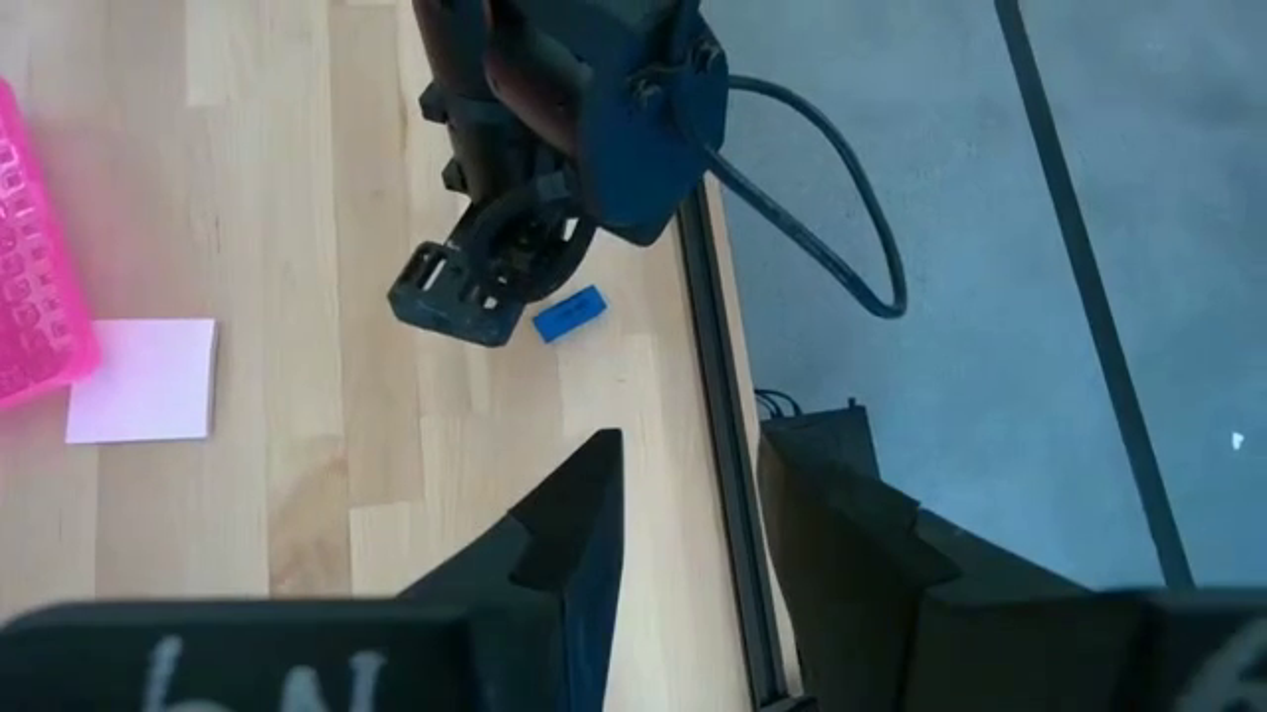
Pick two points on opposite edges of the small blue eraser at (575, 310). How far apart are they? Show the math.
Real size ~ 5.0 cm
Edge pixels: (538, 331), (600, 296)
Apparent size = sqrt((600 - 538)**2 + (331 - 296)**2) = 71 px
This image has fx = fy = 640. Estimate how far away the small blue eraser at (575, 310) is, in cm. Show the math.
Depth = focal length * real size / apparent size = 640 * 5.0 / 71 = 45.1 cm
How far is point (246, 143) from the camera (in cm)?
43.8
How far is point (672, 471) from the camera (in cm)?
43.9
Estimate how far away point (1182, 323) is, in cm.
162.3
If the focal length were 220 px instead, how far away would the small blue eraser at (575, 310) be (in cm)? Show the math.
Depth = focal length * real size / apparent size = 220 * 5.0 / 71 = 15.5 cm
